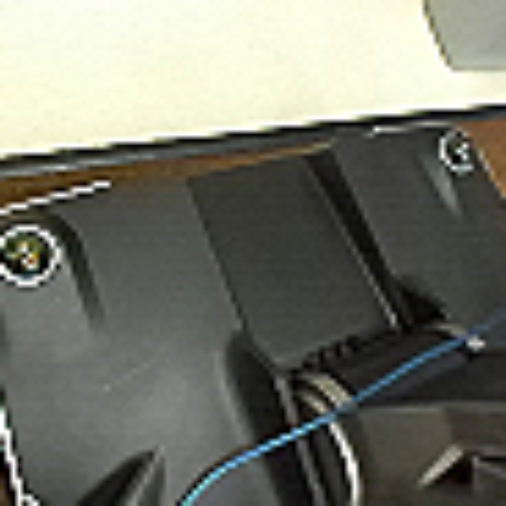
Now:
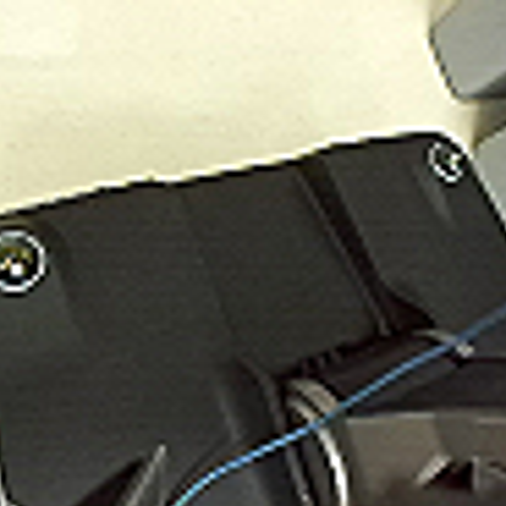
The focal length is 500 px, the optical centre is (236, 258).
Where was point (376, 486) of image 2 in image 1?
[387, 476]
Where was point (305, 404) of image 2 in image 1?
[317, 397]
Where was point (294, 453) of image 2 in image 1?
[305, 445]
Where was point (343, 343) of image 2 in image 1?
[354, 337]
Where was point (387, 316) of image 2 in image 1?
[398, 311]
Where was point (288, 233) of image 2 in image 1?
[298, 228]
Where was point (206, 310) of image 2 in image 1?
[217, 305]
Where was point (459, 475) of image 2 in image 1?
[470, 471]
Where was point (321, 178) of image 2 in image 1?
[332, 173]
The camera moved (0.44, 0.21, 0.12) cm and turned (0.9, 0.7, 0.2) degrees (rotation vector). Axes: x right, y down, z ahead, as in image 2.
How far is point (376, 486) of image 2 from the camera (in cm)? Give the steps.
Match in image 1: (387, 476)
Lens distortion: small
With the camera's turn undone = (387, 476) rotated by (-0.9, -0.7, -0.2) degrees = (382, 484)
Parallax in x = 382 - 376 = 6 px, too small to triangulate
Depth ≈ 35.5 cm
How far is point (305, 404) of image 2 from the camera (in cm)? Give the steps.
Match in image 1: (317, 397)
Lens distortion: small
With the camera's turn undone = (317, 397) rotated by (-0.9, -0.7, -0.2) degrees = (312, 405)
Parallax in x = 312 - 305 = 7 px, too small to triangulate
Depth ≈ 40.4 cm
